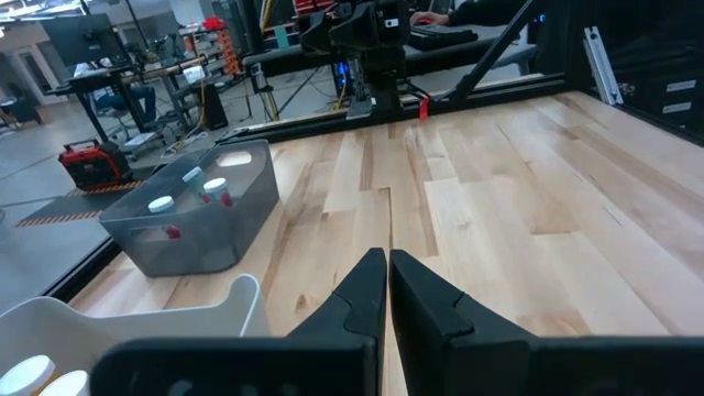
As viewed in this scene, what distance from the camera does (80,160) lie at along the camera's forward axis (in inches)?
121.22

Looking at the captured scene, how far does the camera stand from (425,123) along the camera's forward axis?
52.3cm

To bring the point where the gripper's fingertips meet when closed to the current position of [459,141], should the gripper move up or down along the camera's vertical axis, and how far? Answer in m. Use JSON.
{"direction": "up", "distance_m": 0.096}

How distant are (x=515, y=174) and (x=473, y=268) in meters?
0.140

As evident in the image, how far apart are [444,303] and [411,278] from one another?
0.014 m

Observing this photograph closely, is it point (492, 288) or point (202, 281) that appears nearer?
point (492, 288)

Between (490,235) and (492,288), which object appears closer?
(492,288)

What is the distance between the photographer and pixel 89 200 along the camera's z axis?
281.7 centimetres

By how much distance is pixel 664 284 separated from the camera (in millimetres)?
227

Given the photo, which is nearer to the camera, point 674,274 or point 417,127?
point 674,274

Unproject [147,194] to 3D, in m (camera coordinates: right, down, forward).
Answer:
(-0.241, -0.008, 0.411)

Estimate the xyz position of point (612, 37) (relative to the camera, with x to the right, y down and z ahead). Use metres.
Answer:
(0.462, -0.294, 0.633)

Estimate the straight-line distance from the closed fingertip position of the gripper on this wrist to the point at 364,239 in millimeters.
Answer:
224

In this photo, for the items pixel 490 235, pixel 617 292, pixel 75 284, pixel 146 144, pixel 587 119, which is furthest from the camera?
pixel 146 144

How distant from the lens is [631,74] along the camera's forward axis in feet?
2.150

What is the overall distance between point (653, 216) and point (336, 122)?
436 mm

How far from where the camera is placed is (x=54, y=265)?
6.908 feet

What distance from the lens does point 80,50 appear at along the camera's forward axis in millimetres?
2984

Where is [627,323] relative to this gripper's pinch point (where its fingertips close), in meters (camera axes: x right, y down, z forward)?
(0.154, 0.055, 0.103)

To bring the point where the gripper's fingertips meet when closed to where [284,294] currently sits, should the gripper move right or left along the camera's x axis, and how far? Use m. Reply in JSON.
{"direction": "left", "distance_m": 0.069}

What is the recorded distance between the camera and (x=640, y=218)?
0.911ft

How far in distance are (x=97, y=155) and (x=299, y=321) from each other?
356.4 centimetres

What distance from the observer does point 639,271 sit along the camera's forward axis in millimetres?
239

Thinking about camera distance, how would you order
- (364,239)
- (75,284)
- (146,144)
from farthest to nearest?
(146,144) → (75,284) → (364,239)

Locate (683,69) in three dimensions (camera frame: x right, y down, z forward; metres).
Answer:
(0.594, -0.238, 0.638)

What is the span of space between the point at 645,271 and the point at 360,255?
0.678ft

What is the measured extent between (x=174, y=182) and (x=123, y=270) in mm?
118
